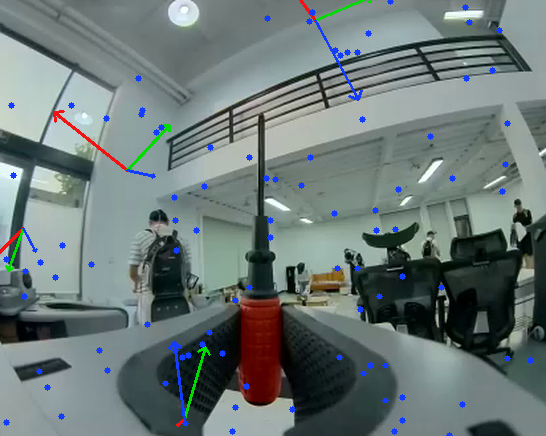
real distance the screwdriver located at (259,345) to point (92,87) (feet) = 14.5
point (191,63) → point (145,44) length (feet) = 3.5
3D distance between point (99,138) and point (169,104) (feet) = 5.9
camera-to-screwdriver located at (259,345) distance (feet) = 0.3
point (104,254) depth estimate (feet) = 7.6
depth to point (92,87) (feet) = 7.4
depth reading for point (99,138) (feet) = 8.1
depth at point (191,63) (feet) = 11.2
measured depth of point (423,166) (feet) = 11.1
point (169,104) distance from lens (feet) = 11.9
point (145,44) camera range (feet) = 8.8
